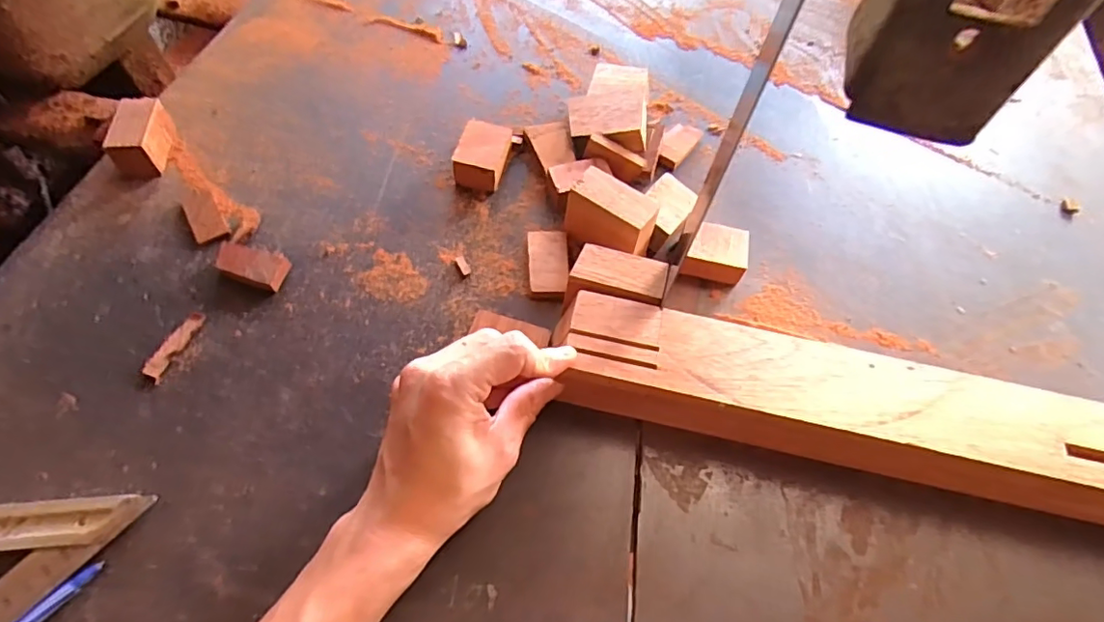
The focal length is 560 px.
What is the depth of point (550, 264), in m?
0.42
